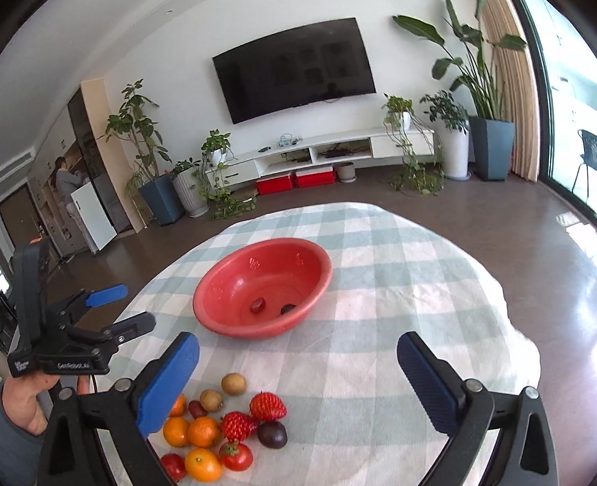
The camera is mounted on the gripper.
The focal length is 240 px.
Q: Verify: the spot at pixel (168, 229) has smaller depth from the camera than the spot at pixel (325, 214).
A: No
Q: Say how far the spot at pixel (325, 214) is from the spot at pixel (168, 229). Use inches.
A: 91.7 inches
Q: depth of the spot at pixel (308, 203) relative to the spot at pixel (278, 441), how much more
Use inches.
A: 67.7 inches
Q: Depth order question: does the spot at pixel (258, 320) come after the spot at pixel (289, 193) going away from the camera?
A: No
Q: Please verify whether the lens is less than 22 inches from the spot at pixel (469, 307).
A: Yes
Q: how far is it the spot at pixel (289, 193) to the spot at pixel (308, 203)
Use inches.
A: 14.4 inches
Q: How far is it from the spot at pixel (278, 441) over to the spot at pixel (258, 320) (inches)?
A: 7.2 inches
